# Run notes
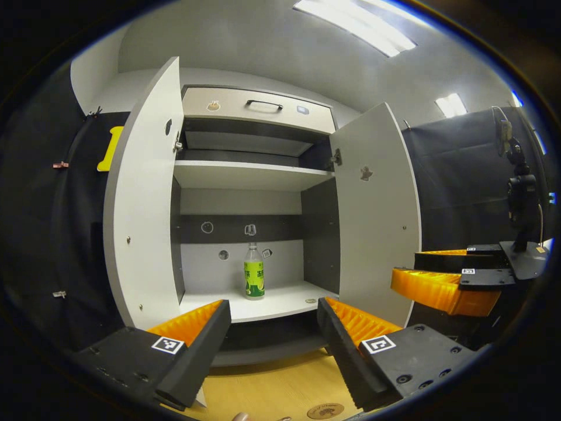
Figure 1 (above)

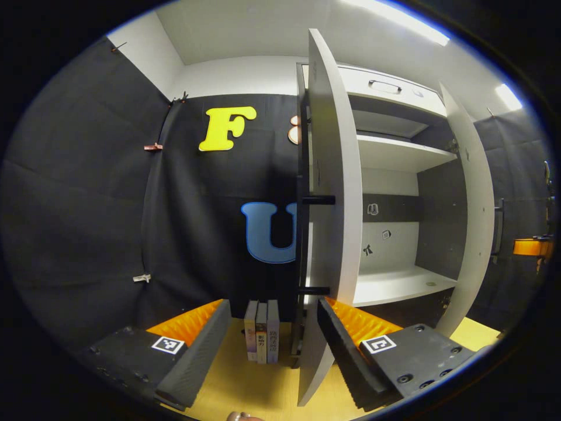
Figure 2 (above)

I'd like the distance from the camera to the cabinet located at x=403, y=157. 495 mm
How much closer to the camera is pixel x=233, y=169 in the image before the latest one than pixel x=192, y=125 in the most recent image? 266 mm
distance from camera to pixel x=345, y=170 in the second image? 134 mm
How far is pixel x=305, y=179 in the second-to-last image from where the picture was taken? 628 mm
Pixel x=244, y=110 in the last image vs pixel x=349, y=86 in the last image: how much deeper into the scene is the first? 406 mm
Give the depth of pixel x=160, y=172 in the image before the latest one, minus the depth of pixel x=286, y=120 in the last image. -524 mm
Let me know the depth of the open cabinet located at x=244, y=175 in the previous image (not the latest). 557 mm
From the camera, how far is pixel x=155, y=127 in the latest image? 650 mm
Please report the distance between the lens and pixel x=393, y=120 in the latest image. 499 mm
